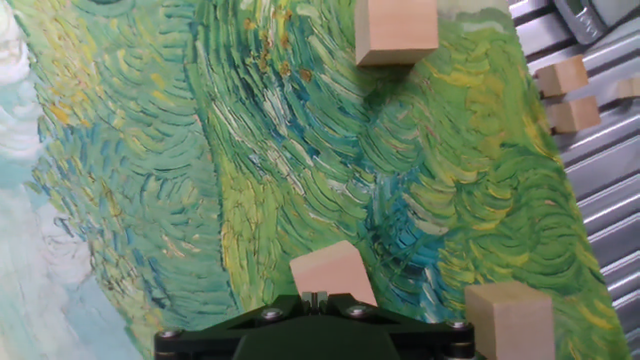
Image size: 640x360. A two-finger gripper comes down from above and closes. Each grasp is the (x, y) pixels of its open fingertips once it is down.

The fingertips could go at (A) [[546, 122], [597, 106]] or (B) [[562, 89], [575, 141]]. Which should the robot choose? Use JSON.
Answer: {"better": "A", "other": "blocked"}

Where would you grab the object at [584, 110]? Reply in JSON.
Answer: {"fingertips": [[539, 119], [602, 114]]}

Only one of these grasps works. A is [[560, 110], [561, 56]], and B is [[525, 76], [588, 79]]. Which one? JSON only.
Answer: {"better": "B", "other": "blocked"}

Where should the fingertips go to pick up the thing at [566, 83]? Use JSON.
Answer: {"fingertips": [[532, 101], [588, 69]]}

